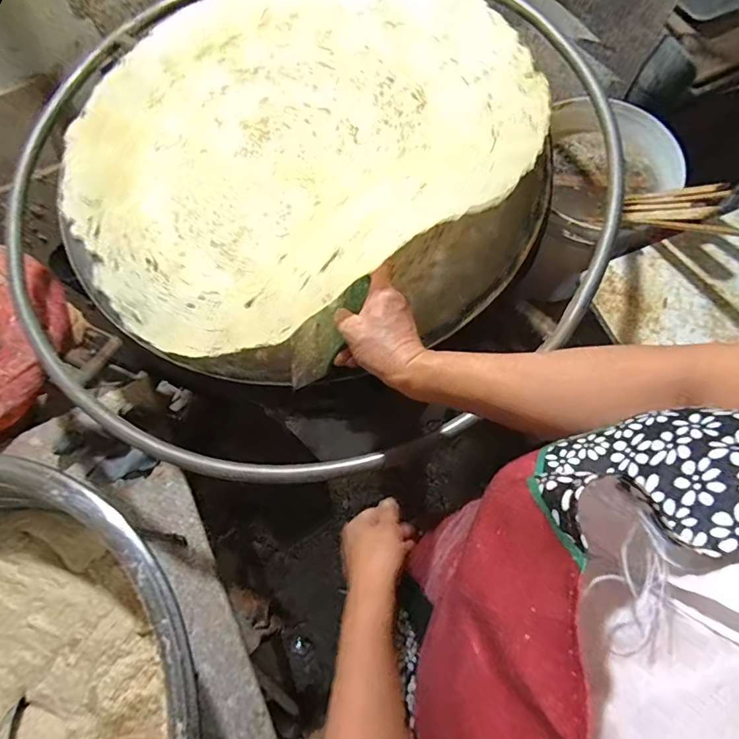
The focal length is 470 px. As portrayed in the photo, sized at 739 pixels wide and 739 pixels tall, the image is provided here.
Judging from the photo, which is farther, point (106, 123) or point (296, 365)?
point (106, 123)

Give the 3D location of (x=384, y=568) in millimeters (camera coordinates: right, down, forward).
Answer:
(14, 183, 444)

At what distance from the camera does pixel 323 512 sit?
131.0 centimetres

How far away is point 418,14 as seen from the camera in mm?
620

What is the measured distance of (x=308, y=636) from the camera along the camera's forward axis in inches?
48.10

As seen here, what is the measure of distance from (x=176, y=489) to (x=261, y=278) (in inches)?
14.50

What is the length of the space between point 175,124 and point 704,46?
119.0 cm

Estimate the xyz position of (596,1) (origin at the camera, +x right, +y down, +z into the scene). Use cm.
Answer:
(41.0, -66.5, 80.2)

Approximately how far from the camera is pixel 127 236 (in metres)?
0.570

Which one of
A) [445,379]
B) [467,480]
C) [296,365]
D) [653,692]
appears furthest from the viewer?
[467,480]

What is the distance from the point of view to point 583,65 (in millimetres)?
629

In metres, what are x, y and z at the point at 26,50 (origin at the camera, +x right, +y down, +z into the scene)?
(-0.628, -0.585, 0.825)

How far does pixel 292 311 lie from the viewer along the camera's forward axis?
0.472m

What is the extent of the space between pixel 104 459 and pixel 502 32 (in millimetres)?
816

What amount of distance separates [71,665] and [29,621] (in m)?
0.079

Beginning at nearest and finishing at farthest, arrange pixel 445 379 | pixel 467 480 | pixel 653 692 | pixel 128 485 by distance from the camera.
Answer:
pixel 653 692, pixel 445 379, pixel 128 485, pixel 467 480

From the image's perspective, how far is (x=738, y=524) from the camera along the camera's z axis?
0.180 meters

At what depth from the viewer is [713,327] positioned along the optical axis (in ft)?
2.291

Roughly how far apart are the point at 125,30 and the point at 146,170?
32.7cm

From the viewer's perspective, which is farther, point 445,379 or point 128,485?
point 128,485

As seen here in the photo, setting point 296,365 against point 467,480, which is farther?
point 467,480

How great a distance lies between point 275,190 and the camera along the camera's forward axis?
585 mm

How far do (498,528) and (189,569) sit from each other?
0.595 metres
